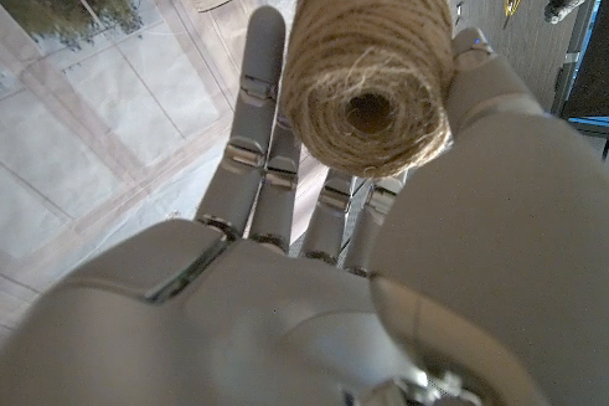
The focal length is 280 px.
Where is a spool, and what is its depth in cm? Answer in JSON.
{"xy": [366, 60], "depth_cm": 8.1}
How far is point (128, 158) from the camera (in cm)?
44.3
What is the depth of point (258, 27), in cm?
10.4
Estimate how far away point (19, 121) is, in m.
0.350
